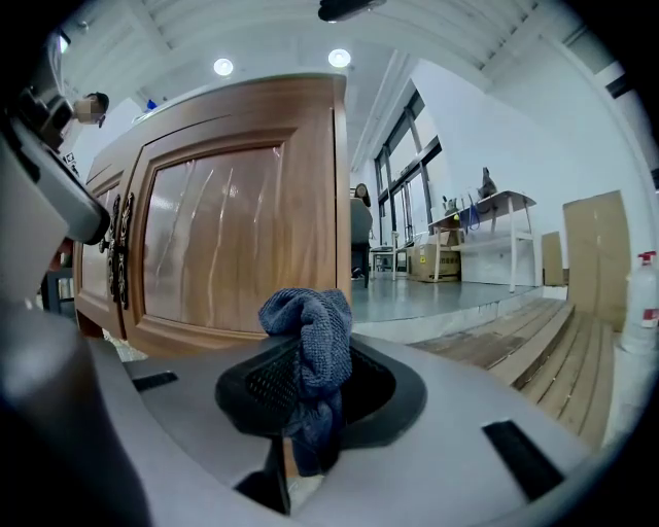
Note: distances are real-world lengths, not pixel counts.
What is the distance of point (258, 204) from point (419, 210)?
388.5 cm

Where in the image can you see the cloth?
(308, 339)

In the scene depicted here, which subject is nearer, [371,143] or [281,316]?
[281,316]

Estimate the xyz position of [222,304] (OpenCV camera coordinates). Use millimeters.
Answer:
(-98, 42, 127)

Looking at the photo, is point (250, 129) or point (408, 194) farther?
point (408, 194)

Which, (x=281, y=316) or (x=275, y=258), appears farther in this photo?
(x=275, y=258)

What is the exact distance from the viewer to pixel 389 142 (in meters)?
4.22

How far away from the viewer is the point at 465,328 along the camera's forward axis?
1.746 ft

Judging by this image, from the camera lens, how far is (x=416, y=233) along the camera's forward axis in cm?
333.4

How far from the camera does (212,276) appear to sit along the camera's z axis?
128mm

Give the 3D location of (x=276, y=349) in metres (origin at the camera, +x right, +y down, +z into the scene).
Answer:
(-0.028, 0.048, 0.075)

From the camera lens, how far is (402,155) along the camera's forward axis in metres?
3.61

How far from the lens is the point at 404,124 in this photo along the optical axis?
10.562ft

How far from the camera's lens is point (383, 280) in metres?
1.99

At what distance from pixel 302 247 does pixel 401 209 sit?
452.3cm

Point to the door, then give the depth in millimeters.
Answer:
(222, 247), 128 millimeters

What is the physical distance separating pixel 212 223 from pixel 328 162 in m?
0.12

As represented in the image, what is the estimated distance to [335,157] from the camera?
0.12 meters

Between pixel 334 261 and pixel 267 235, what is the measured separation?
0.06 metres
